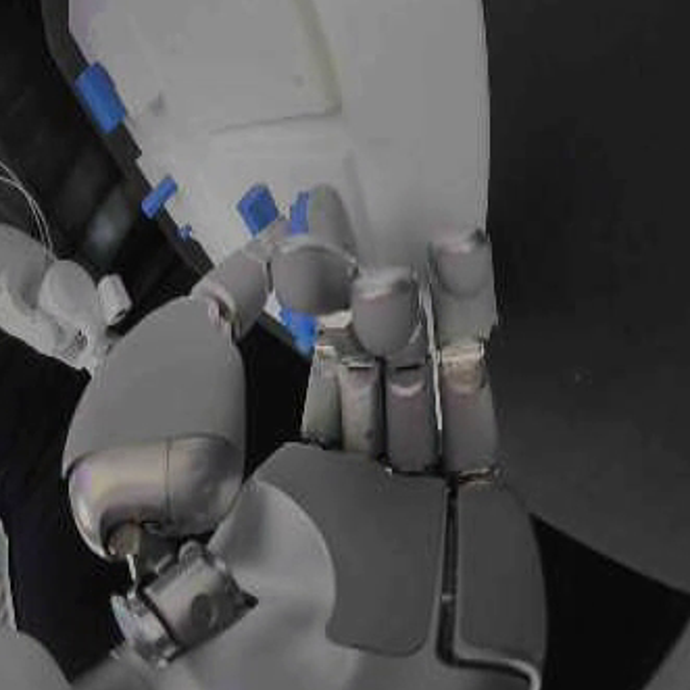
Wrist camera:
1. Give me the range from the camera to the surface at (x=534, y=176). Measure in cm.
Maybe 8 centimetres.
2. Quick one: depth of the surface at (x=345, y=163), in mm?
Maybe 115 millimetres.
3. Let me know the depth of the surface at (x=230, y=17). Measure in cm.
7 centimetres or so.
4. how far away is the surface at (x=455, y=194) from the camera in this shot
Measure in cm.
The camera is 10 centimetres from the surface at (x=455, y=194).
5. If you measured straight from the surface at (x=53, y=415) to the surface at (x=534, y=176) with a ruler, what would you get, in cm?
The distance is about 187 centimetres.
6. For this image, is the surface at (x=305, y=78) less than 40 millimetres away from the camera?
No.
